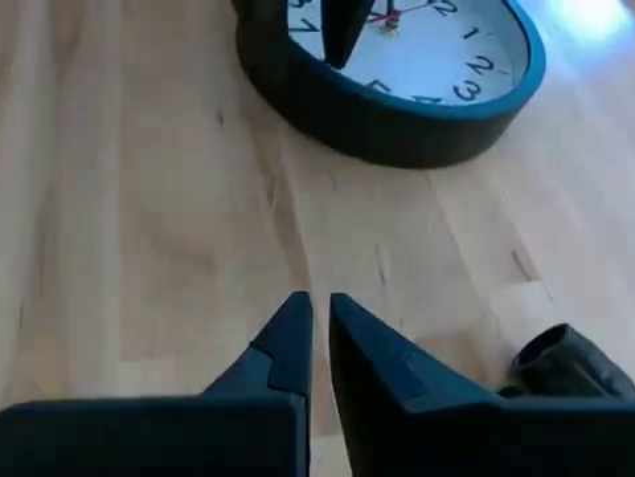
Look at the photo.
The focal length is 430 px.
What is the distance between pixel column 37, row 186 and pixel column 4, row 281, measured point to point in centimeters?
4.8
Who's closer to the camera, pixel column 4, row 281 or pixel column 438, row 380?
pixel column 438, row 380
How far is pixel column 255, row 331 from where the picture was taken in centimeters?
18.4
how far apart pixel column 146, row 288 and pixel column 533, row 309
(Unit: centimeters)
19.0
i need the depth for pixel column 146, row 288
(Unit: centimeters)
18.1
